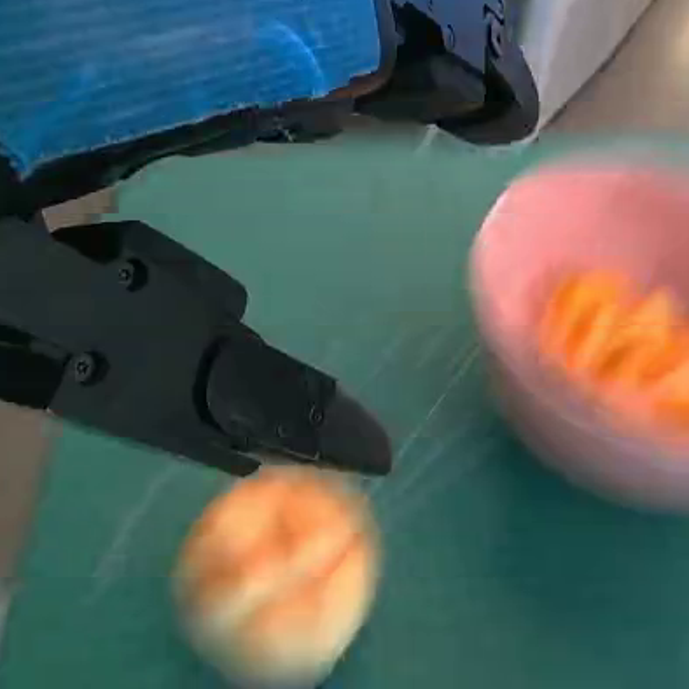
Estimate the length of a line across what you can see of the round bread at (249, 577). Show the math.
Actual size ≈ 8.0 cm
Endpoints: (172, 577), (378, 577)
Size in the image = 378 − 172 = 206 px
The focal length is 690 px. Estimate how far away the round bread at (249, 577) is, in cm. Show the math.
Distance from the camera = focal length × actual size / size in the image = 690 × 8.0 / 206 = 26.8 cm
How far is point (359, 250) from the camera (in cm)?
45.8
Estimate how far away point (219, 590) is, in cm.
24.6
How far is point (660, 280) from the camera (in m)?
0.39
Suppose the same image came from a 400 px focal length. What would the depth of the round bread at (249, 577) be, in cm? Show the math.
Distance from the camera = focal length × actual size / size in the image = 400 × 8.0 / 206 = 15.5 cm
